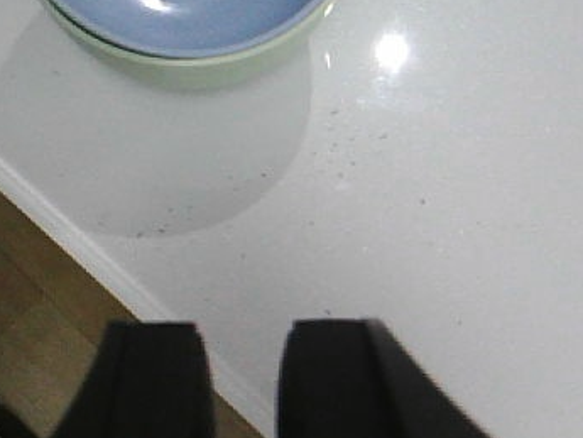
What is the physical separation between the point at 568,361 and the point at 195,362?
0.260 metres

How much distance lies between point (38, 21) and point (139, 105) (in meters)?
0.064

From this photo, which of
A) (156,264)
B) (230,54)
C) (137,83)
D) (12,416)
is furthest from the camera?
(12,416)

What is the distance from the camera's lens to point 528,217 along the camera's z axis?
34.9cm

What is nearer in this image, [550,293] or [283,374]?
[283,374]

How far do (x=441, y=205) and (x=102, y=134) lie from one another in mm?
145

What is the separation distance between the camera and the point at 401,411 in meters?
0.091

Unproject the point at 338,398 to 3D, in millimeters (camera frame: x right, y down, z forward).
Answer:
(5, 20, 97)

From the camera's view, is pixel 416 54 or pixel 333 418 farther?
pixel 416 54

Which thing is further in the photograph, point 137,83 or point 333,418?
point 137,83

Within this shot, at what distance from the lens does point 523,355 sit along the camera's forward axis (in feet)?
1.080

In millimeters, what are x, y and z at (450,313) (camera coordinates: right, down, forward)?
(61, 36, 333)

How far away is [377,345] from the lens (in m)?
0.104

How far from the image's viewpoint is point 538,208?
0.351 meters

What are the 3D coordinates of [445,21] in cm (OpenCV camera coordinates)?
(7.0, -9.0, 38.0)

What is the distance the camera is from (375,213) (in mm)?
345

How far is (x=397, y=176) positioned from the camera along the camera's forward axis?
13.84 inches

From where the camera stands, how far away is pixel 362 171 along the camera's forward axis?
0.351 metres

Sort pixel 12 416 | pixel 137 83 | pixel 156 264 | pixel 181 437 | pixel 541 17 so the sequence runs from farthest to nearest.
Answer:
1. pixel 12 416
2. pixel 541 17
3. pixel 137 83
4. pixel 156 264
5. pixel 181 437

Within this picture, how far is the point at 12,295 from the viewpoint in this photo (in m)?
1.056

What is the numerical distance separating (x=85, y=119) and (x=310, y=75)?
0.328 feet

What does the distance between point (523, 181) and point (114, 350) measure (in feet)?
0.926
